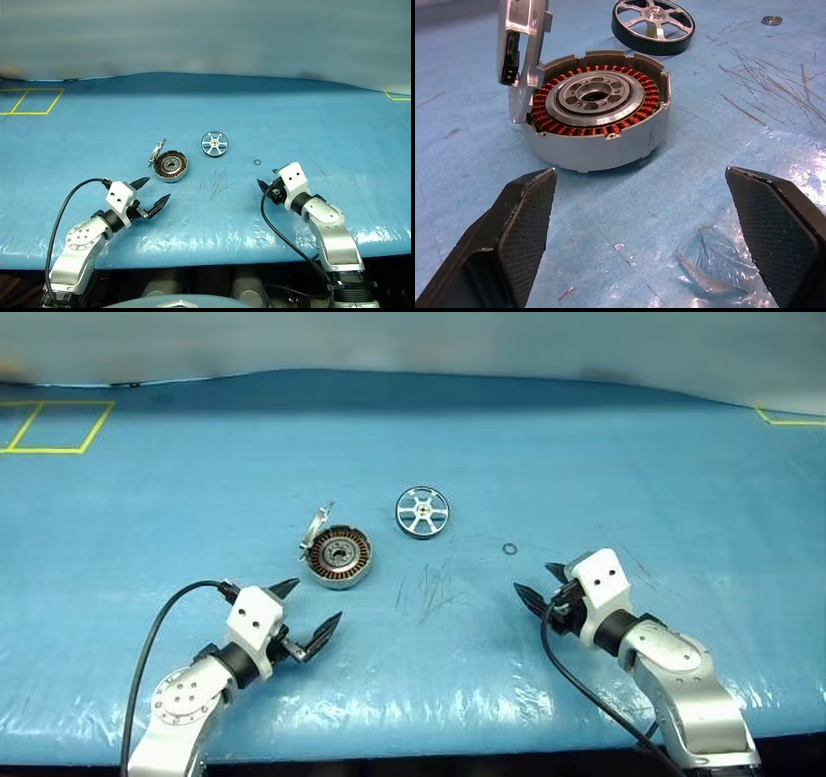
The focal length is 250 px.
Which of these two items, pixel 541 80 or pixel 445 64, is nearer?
pixel 541 80

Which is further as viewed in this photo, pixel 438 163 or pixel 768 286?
pixel 438 163

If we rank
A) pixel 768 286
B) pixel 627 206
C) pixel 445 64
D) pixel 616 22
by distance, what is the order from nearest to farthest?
pixel 768 286, pixel 627 206, pixel 616 22, pixel 445 64

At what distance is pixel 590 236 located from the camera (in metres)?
0.121

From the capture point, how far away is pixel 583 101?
15.1 cm

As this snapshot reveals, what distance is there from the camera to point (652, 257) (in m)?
0.112

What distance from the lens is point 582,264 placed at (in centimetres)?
11.2

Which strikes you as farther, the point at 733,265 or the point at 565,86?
the point at 565,86

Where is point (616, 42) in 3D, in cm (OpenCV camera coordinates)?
(-0.5, -14.2, 31.3)

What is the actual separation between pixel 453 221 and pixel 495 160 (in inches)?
1.76

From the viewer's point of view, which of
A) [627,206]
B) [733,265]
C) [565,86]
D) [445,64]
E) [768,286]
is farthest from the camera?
[445,64]

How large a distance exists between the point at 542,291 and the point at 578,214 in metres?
0.038

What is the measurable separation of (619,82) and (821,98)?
0.150 metres

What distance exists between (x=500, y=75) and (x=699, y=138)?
11.9cm

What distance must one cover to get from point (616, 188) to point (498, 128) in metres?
0.107

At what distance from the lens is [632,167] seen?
0.150m

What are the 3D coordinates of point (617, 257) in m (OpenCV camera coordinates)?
(-0.001, 0.045, 0.113)

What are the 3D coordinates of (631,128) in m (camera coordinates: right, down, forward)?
(0.006, -0.014, 0.127)

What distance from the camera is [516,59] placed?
0.116 m

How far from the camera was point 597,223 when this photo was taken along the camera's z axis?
0.126 meters

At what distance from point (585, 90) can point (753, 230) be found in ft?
0.404

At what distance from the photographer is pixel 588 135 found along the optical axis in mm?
137

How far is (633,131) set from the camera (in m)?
0.128
